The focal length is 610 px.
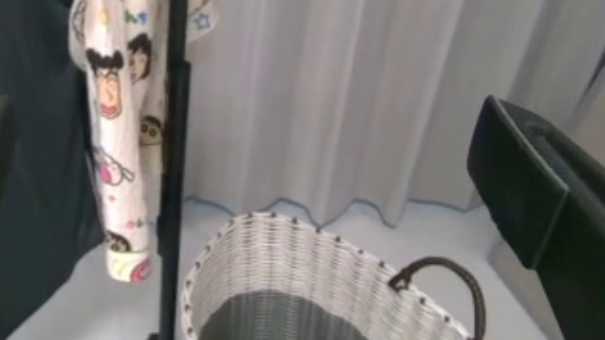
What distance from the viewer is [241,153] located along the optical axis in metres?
1.46

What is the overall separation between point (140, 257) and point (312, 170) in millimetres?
993

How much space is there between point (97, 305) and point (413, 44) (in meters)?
0.89

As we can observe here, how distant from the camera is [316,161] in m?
1.54

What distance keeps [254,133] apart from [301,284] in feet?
1.69

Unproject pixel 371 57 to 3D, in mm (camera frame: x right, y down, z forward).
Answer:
(148, -252, 1386)

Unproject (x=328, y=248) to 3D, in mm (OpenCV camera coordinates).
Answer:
(34, 116, 943)

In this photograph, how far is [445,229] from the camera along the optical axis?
1.71m

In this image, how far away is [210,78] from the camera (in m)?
1.31

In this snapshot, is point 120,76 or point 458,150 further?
point 458,150

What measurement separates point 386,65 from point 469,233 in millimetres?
558

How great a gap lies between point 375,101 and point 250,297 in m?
0.66

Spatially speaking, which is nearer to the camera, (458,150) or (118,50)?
(118,50)

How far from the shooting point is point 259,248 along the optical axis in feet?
3.19

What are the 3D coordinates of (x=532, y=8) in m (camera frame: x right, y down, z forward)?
(0.488, -0.352, 1.389)

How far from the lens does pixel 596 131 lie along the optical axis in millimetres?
1371

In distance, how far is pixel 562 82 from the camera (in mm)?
1548

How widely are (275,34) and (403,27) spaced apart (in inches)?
11.38

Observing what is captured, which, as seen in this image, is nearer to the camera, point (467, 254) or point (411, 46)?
point (411, 46)

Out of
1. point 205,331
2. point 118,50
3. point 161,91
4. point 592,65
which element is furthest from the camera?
point 592,65

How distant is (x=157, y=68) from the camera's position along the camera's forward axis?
0.63 meters

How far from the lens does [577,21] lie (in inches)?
56.95

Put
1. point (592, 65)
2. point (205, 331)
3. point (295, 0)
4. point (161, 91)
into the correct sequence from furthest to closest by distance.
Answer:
point (592, 65) > point (295, 0) > point (205, 331) > point (161, 91)
